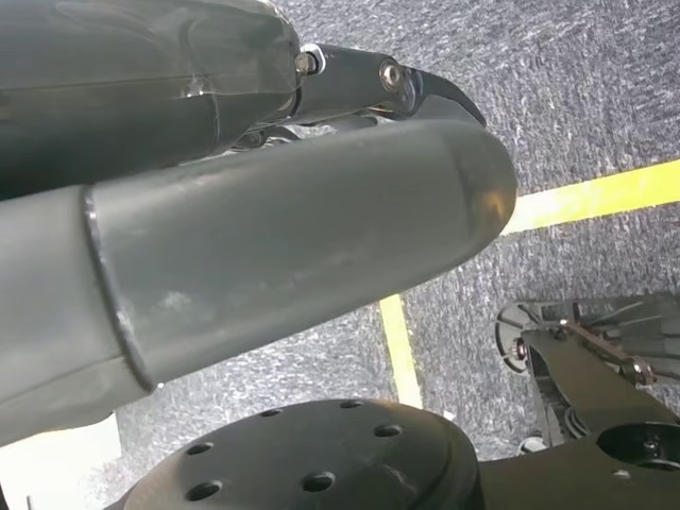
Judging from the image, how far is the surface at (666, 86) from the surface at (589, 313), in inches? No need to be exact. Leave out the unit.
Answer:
10
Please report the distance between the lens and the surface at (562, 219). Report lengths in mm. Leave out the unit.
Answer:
553
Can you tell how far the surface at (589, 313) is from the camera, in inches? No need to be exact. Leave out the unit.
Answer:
21
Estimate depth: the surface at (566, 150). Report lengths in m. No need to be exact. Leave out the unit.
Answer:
0.54
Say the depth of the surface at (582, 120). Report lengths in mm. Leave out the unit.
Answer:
529
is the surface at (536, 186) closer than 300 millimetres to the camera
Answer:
no
